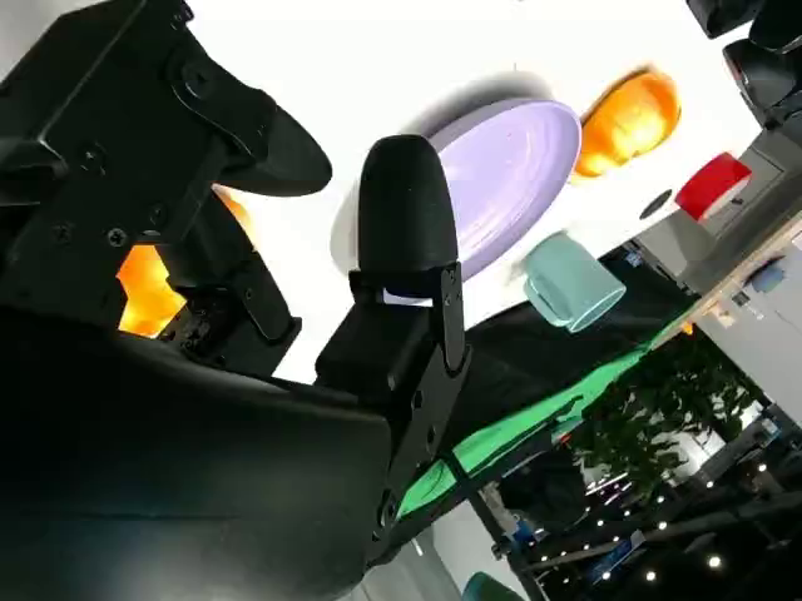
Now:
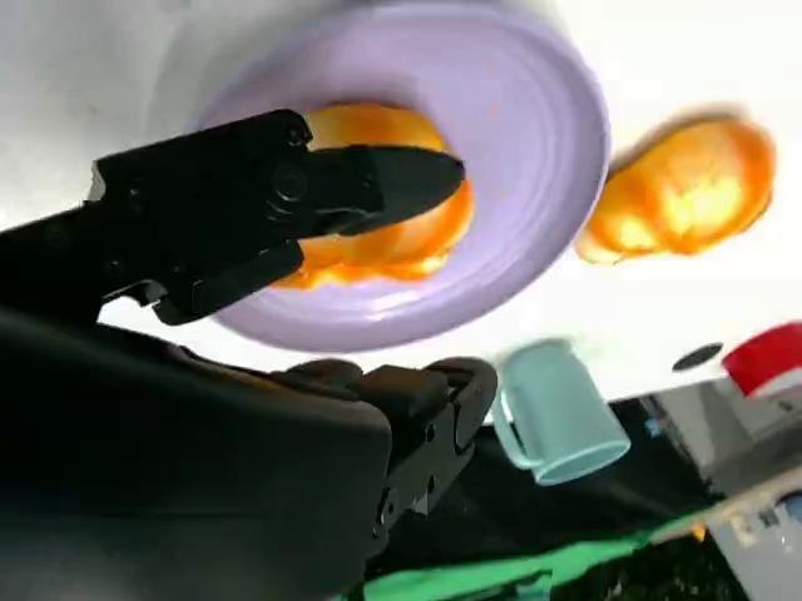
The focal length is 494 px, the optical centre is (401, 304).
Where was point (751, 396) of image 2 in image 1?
[700, 219]
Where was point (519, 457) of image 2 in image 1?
[556, 320]
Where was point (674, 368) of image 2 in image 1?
[641, 217]
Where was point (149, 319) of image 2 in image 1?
[327, 317]
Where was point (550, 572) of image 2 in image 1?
[581, 397]
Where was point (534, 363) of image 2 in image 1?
[546, 254]
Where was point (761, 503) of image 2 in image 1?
[732, 289]
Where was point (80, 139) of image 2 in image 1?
[302, 236]
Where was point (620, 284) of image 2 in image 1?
[593, 183]
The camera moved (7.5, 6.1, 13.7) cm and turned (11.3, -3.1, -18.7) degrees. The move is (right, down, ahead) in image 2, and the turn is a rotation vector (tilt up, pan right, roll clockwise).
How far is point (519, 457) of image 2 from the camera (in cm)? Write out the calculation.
Same point in image 1: (556, 320)
Lens distortion: small
Corrected for the turn = (556, 320) rotated by (-11.3, 3.1, 18.7) degrees = (561, 476)
Parallax in x = 561 - 519 = 42 px
Pixels from centre = 561 - 401 = 160 px
Depth = (focal length · move right - pixels from centre · move ahead) / parallax = (494 · 7.5 - 160 · 13.7) / 42 = (3705 - 2192) / 42 = 1513 / 42 = 36.0 cm
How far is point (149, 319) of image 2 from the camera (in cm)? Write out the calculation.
Same point in image 1: (327, 317)
Lens distortion: small
Corrected for the turn = (327, 317) rotated by (-11.3, 3.1, 18.7) degrees = (336, 393)
Parallax in x = 336 - 149 = 187 px
Pixels from centre = 336 - 401 = -65 px
Depth = (focal length · move right - pixels from centre · move ahead) / parallax = (494 · 7.5 - (-65) · 13.7) / 187 = (3705 - (-890.5)) / 187 = 4595.5 / 187 = 24.6 cm
